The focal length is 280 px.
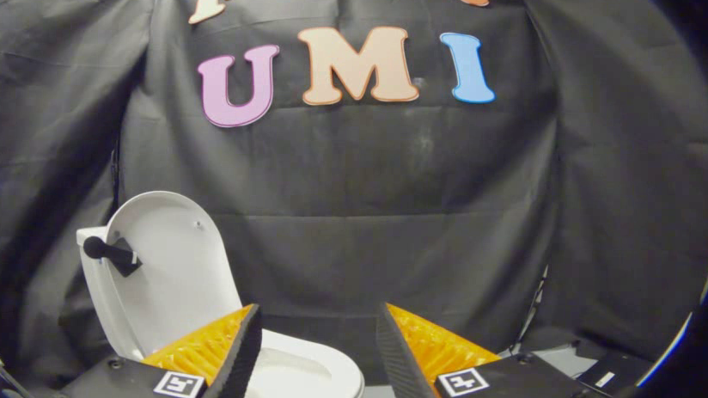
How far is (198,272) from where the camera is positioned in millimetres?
566

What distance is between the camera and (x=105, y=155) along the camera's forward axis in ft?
2.202

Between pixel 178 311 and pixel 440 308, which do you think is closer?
pixel 178 311

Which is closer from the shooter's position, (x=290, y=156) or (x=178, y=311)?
(x=178, y=311)

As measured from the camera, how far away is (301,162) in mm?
785

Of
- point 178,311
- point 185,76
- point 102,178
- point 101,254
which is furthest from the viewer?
point 185,76

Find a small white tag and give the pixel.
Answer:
(606, 377)

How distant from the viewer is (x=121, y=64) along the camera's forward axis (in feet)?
2.063

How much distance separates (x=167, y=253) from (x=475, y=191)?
2.675 ft

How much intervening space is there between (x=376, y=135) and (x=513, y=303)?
0.774 m

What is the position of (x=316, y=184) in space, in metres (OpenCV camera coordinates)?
(-0.105, -0.047, 0.787)

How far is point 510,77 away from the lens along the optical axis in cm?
73.8

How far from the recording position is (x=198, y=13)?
731 millimetres

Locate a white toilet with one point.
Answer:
(292, 394)

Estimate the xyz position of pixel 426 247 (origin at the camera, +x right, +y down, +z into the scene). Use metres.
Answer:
(0.212, 0.158, 0.786)

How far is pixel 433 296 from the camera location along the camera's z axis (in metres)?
0.785

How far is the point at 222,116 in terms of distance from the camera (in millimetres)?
785

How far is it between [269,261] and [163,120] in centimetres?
66.8

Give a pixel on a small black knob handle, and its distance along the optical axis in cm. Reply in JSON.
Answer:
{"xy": [107, 253], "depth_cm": 32.0}

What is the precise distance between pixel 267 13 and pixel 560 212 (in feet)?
4.060
